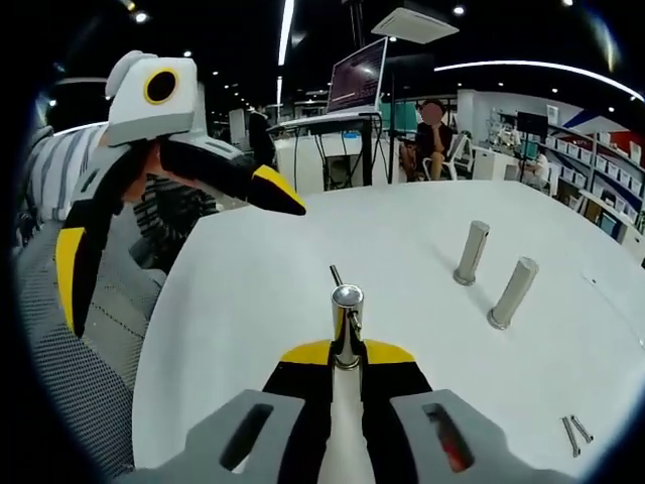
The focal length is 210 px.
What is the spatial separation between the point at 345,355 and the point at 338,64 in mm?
878

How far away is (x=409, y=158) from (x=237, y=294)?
2.161 metres

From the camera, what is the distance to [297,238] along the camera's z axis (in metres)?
0.286

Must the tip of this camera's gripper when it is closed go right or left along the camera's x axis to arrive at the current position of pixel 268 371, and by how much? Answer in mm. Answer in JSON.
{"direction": "left", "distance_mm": 51}

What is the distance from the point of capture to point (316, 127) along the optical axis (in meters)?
0.470

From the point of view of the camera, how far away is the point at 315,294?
0.635 feet

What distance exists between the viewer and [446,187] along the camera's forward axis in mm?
489

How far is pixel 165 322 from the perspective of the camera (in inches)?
6.12

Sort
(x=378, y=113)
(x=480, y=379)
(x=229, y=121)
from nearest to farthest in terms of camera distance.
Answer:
(x=480, y=379)
(x=378, y=113)
(x=229, y=121)

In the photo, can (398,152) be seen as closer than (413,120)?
No

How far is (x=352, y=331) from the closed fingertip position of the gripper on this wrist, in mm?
33

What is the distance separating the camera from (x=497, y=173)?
91.33 inches

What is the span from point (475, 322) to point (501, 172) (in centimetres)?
339.7

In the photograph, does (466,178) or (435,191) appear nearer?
(435,191)

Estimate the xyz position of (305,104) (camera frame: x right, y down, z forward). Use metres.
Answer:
(-0.757, -3.528, 4.443)

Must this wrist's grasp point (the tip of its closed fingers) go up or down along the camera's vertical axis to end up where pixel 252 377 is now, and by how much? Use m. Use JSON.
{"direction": "down", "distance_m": 0.030}

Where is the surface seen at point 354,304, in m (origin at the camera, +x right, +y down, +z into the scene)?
(0.008, 0.025, 0.092)

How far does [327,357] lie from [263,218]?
307 millimetres

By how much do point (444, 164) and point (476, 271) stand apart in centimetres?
204.4

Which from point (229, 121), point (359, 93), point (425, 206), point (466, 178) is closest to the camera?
point (425, 206)

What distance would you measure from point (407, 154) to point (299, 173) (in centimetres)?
109.0

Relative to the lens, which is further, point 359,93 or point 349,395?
point 359,93

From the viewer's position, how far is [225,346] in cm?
14.2

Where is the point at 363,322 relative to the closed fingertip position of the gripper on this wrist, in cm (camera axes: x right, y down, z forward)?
(1.8, -0.1, 3.9)

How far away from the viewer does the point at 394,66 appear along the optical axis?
4.024 ft

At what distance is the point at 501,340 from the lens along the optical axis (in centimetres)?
12.6

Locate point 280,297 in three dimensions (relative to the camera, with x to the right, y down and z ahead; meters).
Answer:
(-0.052, 0.048, 0.191)
